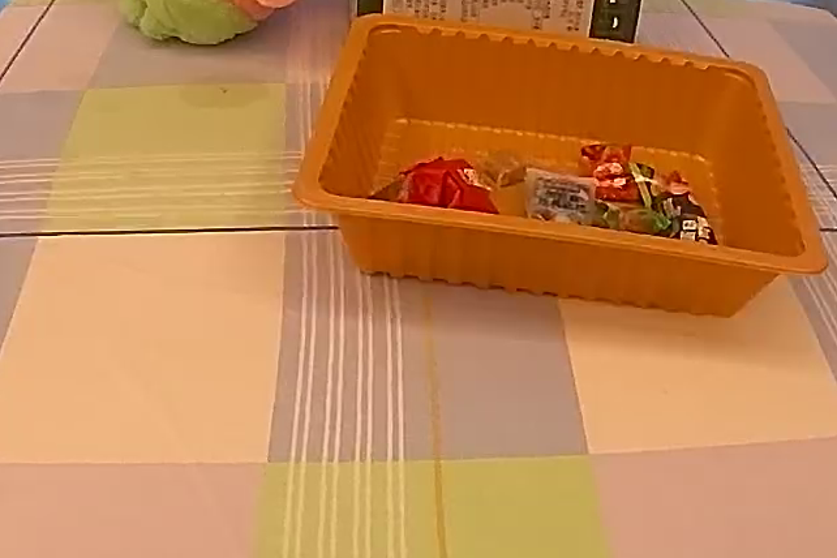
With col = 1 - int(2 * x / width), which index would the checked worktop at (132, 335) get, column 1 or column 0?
column 1
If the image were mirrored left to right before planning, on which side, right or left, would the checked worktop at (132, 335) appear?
right
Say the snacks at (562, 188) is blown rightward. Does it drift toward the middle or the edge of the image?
the edge
